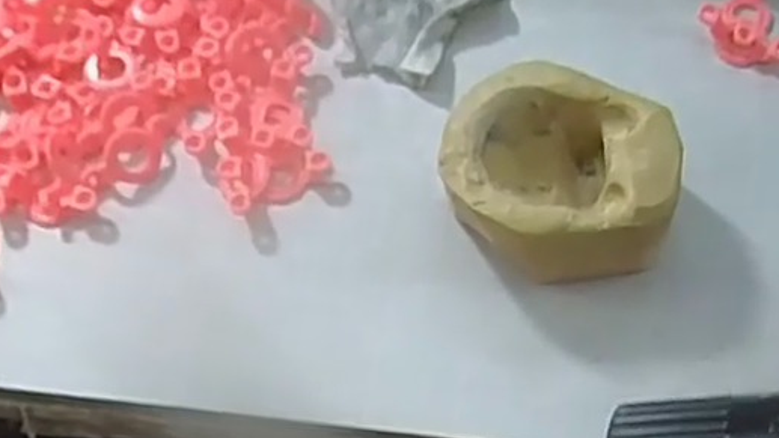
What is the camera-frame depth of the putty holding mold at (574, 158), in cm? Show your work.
Edge pixels: (438, 170), (683, 170)
Actual size across the view ≈ 7.5 cm
Apparent size = 683 - 438 = 245 px
Focal length ≈ 950 px
Depth = focal length · actual size / apparent size = 950 · 7.5 / 245 = 29.1 cm
